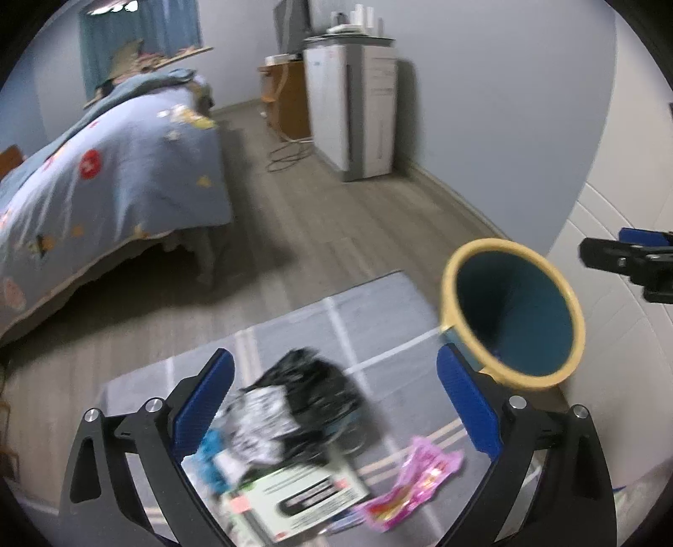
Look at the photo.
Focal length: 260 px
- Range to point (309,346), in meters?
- Approximately 0.315 meters
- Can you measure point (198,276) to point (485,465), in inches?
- Approximately 31.4 inches
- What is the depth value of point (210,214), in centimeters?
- Approximately 57.1 centimeters
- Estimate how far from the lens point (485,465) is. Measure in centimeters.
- Approximately 19.8 centimeters
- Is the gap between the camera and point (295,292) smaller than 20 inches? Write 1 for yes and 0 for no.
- 0
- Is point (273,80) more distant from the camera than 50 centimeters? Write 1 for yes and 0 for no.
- 1
